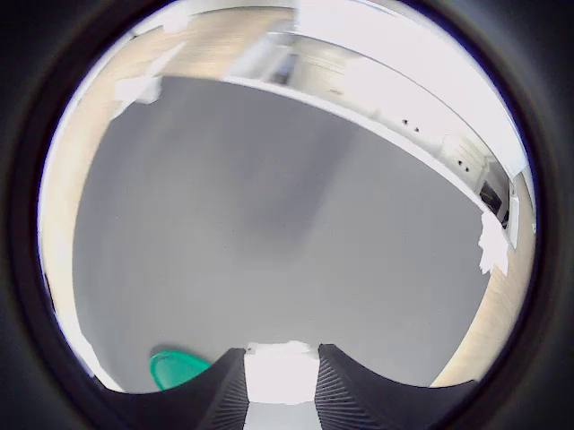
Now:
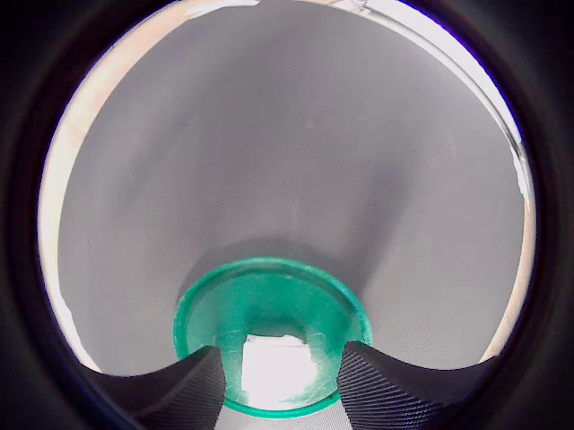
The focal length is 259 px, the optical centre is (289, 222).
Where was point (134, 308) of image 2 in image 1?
[126, 356]
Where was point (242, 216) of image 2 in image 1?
[155, 332]
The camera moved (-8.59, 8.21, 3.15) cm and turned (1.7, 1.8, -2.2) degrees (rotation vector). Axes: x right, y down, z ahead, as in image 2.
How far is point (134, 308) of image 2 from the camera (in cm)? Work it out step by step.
Same point in image 1: (126, 356)
Lens distortion: too large to triangulate
Estimated depth ~ 9.5 cm
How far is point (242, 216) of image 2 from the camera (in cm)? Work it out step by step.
Same point in image 1: (155, 332)
Lens distortion: too large to triangulate
Estimated depth ~ 9.9 cm
